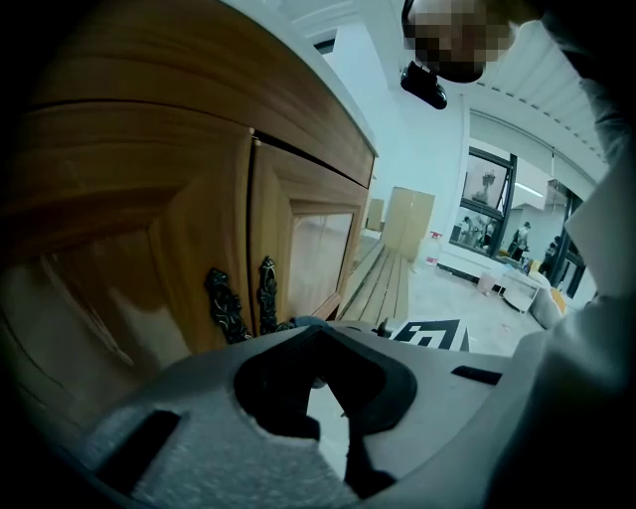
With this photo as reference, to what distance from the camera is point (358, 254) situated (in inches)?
53.49

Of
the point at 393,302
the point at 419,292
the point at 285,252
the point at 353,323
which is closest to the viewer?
the point at 285,252

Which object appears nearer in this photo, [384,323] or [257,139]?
[257,139]

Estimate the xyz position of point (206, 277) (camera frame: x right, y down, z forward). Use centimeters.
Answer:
(-6.6, 1.5, 7.7)

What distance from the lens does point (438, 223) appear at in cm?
179.6

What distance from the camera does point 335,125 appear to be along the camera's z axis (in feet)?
0.44

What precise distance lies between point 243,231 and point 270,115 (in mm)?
78

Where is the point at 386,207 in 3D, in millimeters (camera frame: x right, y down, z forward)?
(1037, -694, 2120)

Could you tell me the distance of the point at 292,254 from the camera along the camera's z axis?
15.3 cm

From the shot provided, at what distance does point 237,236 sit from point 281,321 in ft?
0.42

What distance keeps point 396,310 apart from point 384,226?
1.62 meters

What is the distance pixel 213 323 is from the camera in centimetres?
8.7

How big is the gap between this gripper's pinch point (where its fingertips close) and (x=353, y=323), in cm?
10.7

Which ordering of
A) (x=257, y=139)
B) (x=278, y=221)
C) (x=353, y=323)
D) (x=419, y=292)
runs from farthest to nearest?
(x=419, y=292) > (x=353, y=323) > (x=278, y=221) > (x=257, y=139)

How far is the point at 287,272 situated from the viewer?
153mm

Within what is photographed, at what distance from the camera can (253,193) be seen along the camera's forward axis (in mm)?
88

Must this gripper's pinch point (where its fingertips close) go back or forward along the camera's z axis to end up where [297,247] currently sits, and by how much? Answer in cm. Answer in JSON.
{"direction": "forward", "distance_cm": 4.7}

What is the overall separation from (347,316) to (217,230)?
2.569ft

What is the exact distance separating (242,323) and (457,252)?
2764 millimetres

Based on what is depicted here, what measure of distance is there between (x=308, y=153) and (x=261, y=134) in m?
0.05

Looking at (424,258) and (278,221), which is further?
(424,258)

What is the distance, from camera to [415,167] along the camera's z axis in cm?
175.5

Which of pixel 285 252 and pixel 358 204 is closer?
pixel 285 252

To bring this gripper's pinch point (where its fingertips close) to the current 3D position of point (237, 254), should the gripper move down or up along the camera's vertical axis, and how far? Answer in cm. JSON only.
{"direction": "up", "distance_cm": 5.3}

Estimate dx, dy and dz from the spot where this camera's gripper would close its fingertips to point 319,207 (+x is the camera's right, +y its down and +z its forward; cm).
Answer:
(-0.6, -10.4, 5.4)

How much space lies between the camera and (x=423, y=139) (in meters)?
1.57

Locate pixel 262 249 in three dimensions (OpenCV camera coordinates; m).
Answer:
(-0.042, -0.003, 0.110)
